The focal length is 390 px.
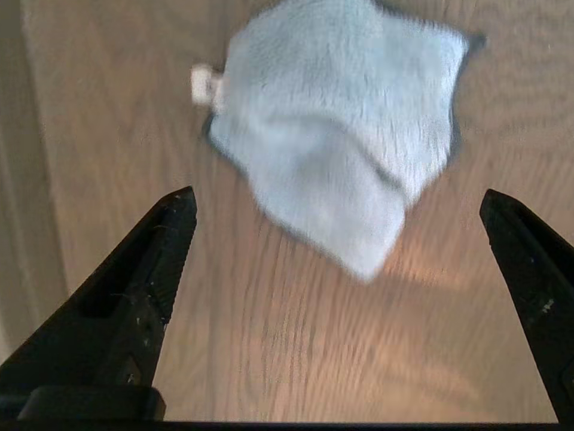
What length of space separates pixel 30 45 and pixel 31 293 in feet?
0.513

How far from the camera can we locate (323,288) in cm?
26.7

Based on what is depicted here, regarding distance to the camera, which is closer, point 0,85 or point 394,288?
point 0,85

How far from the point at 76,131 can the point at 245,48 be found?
115mm

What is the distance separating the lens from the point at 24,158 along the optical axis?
238mm

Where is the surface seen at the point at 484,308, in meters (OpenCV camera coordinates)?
(0.133, 0.063, 0.255)

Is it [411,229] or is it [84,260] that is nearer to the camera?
[411,229]

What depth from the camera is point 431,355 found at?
281mm

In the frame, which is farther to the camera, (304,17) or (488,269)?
(488,269)

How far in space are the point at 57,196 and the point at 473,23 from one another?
0.867 feet

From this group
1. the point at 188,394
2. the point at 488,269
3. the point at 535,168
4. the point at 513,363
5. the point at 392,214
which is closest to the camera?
the point at 392,214

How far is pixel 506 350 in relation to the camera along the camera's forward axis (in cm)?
26.9

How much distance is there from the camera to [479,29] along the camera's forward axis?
0.602 ft

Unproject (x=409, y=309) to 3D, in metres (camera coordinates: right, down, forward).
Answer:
(0.085, 0.065, 0.265)

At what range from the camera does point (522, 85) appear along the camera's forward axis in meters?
0.192

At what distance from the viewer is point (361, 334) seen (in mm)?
281

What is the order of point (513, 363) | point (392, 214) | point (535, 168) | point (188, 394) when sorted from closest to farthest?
1. point (392, 214)
2. point (535, 168)
3. point (513, 363)
4. point (188, 394)

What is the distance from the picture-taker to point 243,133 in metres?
0.203

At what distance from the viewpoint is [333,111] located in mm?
193

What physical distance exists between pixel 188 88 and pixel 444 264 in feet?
0.613

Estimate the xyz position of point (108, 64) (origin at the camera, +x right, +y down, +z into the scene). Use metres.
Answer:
(-0.097, -0.082, 0.219)

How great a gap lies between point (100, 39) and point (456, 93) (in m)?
0.192

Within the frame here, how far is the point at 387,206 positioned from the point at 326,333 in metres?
0.140
